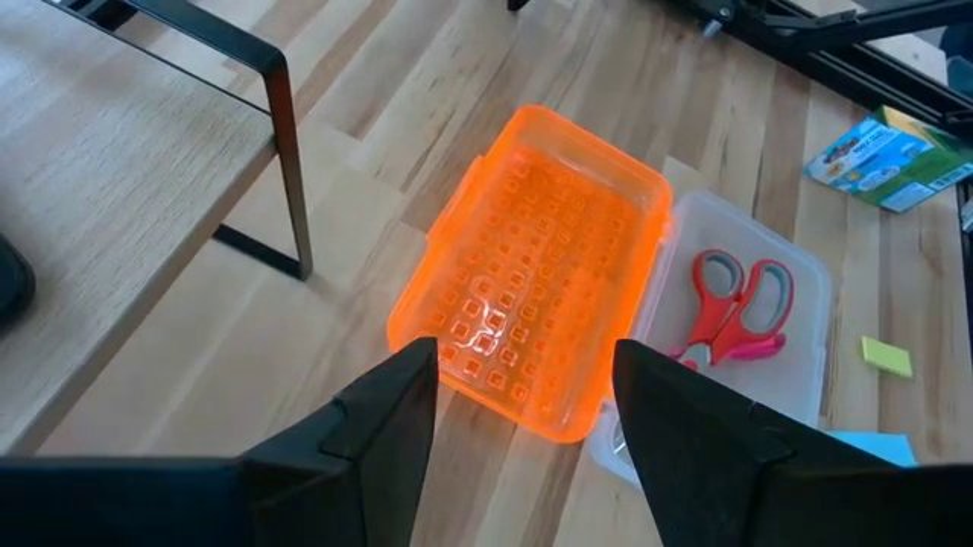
Input: Someone meant to say 'the right one' of the red-handled scissors and the orange lid, as the camera sees them, but said 'the left one' by mistake. Which did they intend, the orange lid or the red-handled scissors?
Output: The red-handled scissors.
Input: If the camera had to dodge the red-handled scissors, which way should it dodge, right or left?
Output: Left.
